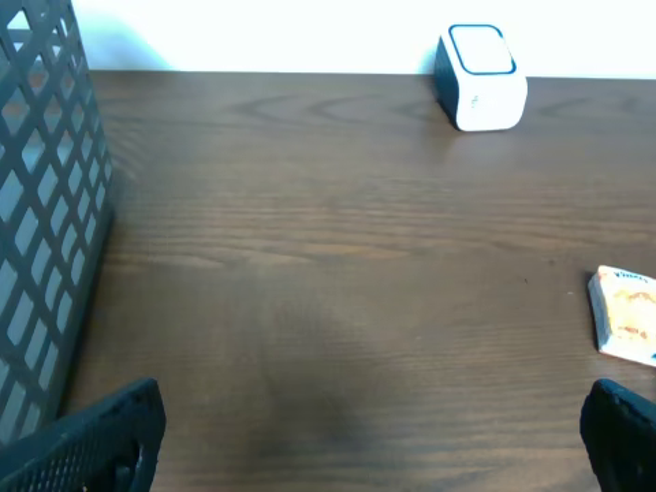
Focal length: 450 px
Which has more distance from the camera: the point at [607, 369] or the point at [146, 417]? -> The point at [607, 369].
Who's closer to the camera, the point at [257, 220] or the point at [504, 135]? -> The point at [257, 220].
Estimate depth: the point at [126, 327]. (in mm) -> 329 millimetres.
